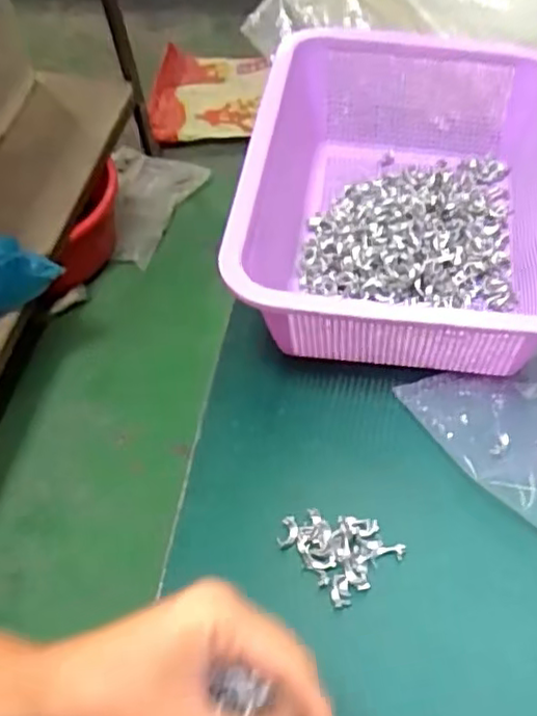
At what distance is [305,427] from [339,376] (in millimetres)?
46

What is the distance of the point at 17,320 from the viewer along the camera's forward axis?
3.923ft

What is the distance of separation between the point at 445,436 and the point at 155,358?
3.352 ft

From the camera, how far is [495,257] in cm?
50.6

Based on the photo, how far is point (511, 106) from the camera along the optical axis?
57.4 cm

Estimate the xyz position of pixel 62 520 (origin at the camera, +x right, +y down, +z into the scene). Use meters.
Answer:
(-0.342, 0.285, 1.145)

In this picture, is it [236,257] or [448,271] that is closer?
[236,257]

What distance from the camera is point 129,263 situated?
5.242 ft

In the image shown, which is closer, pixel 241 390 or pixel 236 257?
pixel 236 257

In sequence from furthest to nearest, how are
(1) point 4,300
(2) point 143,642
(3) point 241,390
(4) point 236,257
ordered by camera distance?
(1) point 4,300
(3) point 241,390
(4) point 236,257
(2) point 143,642

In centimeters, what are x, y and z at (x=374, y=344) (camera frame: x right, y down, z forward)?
(6.8, -0.4, 42.5)

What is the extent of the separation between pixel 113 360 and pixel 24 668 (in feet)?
3.909

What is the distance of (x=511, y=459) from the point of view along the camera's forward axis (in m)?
0.392

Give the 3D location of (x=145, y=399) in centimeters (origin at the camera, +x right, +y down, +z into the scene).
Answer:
(-22.3, 9.4, 130.6)

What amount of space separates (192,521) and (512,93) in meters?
0.425

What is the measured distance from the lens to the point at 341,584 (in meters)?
0.349

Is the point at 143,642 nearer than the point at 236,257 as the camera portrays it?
Yes

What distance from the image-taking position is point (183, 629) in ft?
0.753

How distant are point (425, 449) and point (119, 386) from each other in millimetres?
1031

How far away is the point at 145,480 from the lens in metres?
1.155

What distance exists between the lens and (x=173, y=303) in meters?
1.510

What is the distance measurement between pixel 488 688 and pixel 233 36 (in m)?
1.888

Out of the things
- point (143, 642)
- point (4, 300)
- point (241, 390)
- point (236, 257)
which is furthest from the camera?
point (4, 300)
